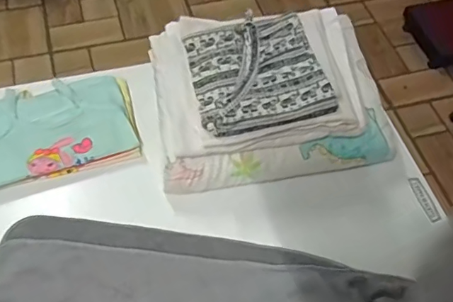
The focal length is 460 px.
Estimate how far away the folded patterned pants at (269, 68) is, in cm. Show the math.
Endpoints: (195, 97), (322, 68)
True span ~ 17.9 cm
Apparent span = sqrt((322 - 195)**2 + (97 - 68)**2) = 130 px
Depth = focal length * true span / apparent span = 460 * 17.9 / 130 = 63.3 cm
